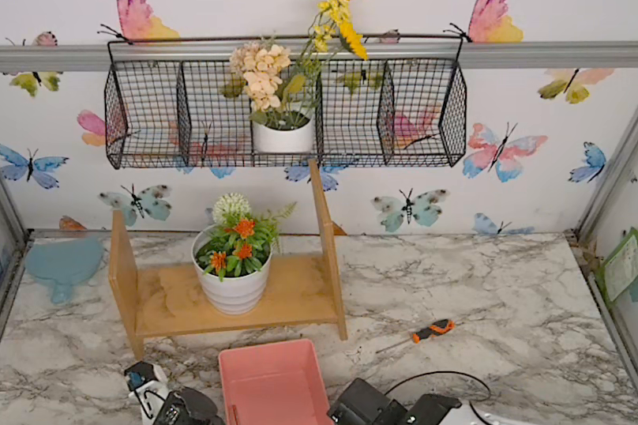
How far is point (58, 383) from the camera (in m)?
1.015
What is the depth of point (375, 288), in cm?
115.3
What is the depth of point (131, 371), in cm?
73.3
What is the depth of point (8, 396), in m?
0.997
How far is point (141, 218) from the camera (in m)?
1.245
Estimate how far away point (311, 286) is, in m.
1.053
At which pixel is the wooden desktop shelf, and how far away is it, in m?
(159, 299), 1.035 m
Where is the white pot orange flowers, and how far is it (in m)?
(233, 253), 0.900 m
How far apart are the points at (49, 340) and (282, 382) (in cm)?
42.7
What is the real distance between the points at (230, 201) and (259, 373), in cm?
28.8
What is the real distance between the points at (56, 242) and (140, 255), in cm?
18.5
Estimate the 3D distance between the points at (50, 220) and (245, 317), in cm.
52.1
